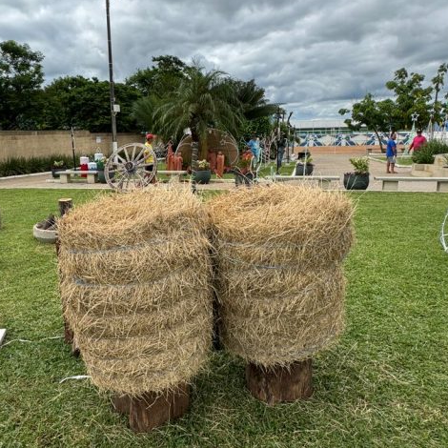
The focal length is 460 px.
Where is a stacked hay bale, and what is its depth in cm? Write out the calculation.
Location: (138, 296)
Opposite edges: (129, 193), (151, 427)
Apparent size = √((151 - 129)² + (427 - 193)²) = 235 px
Real size ≈ 124.7 cm
Distance from the camera = focal length · real size / apparent size = 460 · 124.7 / 235 = 244.1 cm
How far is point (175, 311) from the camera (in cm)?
243.5
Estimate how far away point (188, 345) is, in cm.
248.1
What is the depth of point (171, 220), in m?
2.406
